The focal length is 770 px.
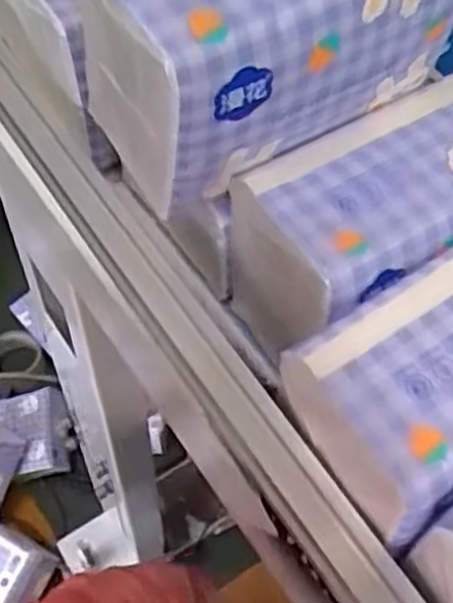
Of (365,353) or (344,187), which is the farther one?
(344,187)

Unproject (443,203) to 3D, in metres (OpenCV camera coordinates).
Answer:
(0.072, -0.033, 0.251)

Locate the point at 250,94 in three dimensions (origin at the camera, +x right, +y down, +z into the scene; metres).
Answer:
(0.007, -0.060, 0.220)

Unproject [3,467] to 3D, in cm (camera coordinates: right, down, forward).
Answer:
(-30.4, 22.6, 110.2)

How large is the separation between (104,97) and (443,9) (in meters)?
0.123

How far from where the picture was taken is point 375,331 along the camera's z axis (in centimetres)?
23.0

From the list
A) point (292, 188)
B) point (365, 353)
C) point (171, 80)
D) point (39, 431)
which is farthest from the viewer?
point (39, 431)

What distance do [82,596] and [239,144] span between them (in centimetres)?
26.1

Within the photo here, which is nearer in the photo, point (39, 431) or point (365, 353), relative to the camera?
point (365, 353)

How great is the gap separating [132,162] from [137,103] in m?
0.046

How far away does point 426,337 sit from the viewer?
22.9 centimetres

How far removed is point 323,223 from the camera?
0.824 feet

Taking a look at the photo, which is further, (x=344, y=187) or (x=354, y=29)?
(x=344, y=187)

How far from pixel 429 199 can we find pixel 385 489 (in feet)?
0.323

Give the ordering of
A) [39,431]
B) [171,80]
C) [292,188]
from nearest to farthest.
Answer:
[171,80] < [292,188] < [39,431]

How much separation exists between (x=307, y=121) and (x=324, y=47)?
3.4 cm

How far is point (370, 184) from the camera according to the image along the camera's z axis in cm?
25.9

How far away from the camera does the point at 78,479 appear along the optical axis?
48.92 inches

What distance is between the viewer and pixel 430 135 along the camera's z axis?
0.271 meters

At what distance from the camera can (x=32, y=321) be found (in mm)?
1280

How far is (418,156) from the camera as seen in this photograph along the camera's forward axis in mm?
266

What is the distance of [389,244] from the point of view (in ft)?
0.797
